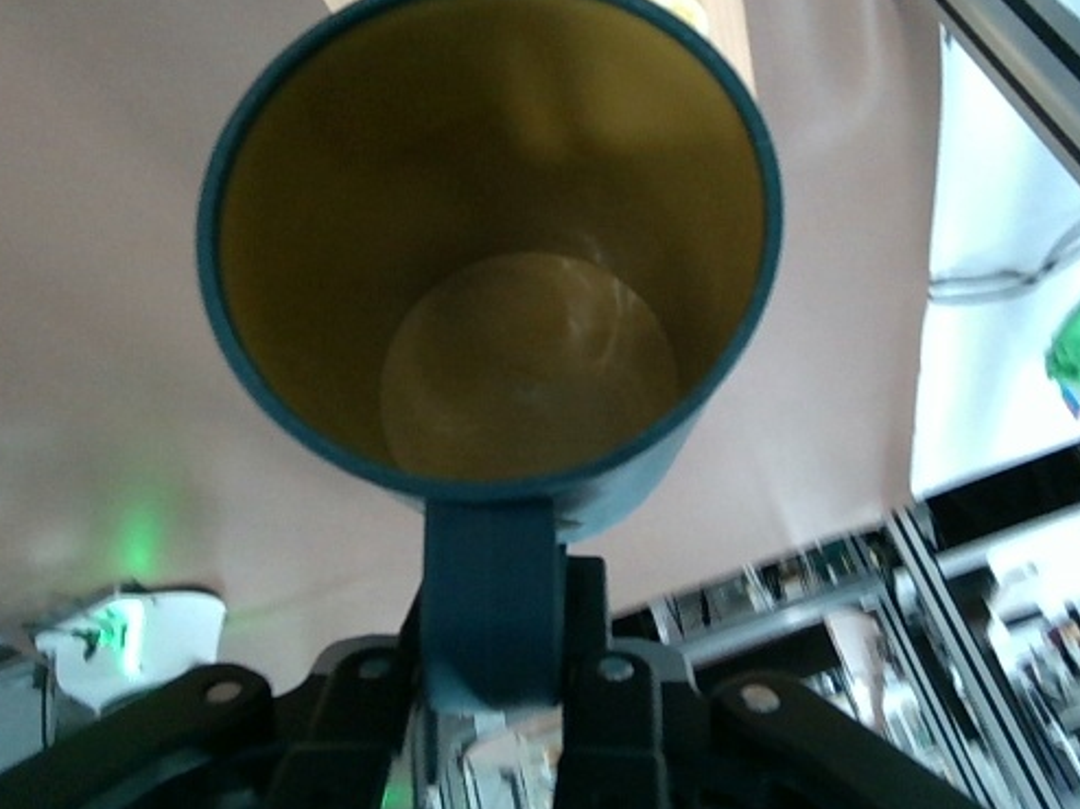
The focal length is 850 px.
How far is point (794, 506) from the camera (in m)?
1.394
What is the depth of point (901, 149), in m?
0.740
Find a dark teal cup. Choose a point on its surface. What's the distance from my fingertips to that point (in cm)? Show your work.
Where the fingertips would meet: pixel (515, 633), depth: about 16.4 cm
Dark teal cup: pixel (490, 210), depth: about 19.1 cm
Ahead = object depth - fingertip depth = 19.1 - 16.4 = 2.7 cm
Right of the fingertips: about -0.7 cm
Down from the fingertips: about -8.5 cm
Distance = sqrt(ahead^2 + right^2 + down^2) = sqrt(2.7^2 + (-0.7)^2 + (-8.5)^2) = 8.9 cm
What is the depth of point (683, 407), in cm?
11.3
